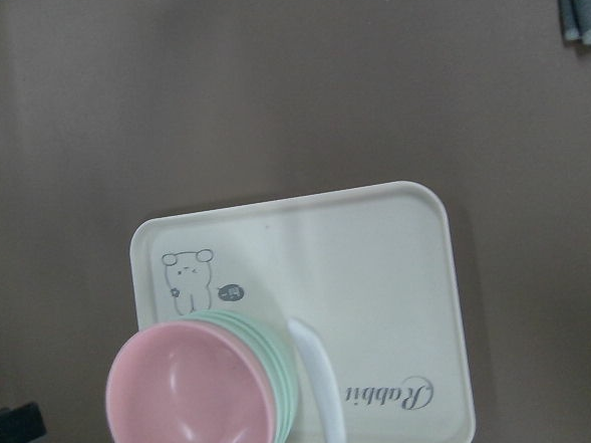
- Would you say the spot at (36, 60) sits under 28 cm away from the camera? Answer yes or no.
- no
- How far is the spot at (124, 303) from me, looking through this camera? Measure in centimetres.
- 48.7 cm
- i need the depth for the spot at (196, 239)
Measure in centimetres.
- 45.0 cm
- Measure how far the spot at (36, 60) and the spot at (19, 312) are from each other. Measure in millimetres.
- 292 mm
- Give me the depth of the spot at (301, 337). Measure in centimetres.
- 20.8 cm
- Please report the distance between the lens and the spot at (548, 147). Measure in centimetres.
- 33.5 cm
